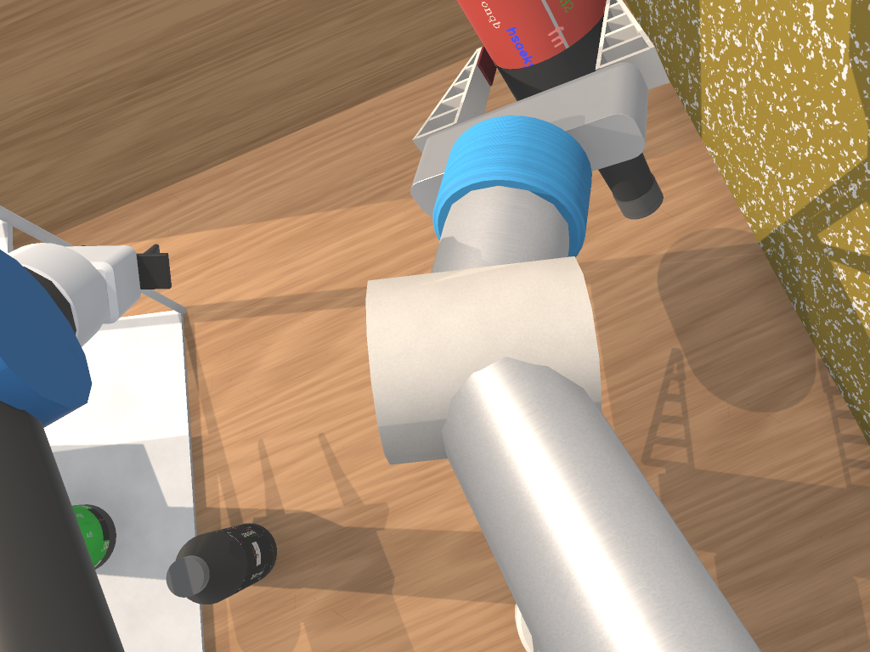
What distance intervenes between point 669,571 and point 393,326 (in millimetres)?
120

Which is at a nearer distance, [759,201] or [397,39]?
[759,201]

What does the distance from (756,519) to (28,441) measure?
677 millimetres

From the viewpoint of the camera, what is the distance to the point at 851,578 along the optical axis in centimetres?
73.1

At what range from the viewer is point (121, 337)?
80.4 cm

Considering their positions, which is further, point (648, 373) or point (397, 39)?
point (397, 39)

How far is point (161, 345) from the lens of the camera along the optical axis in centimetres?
80.1

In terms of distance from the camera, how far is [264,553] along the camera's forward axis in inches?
28.27

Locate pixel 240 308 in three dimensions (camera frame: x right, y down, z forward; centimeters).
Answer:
(-20.6, -1.8, 81.0)

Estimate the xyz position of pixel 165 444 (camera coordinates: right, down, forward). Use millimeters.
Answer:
(-276, 121, 781)

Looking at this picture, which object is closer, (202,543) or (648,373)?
(202,543)

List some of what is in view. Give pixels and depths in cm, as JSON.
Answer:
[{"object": "bottle", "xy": [222, 563], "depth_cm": 62.8}]

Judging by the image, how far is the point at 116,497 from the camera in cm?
77.4

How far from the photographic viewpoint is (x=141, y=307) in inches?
32.09

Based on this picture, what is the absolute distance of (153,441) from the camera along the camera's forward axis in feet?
2.568

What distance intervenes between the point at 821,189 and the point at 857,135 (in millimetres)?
79

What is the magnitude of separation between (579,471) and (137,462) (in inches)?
25.74

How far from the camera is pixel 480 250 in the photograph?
0.988ft
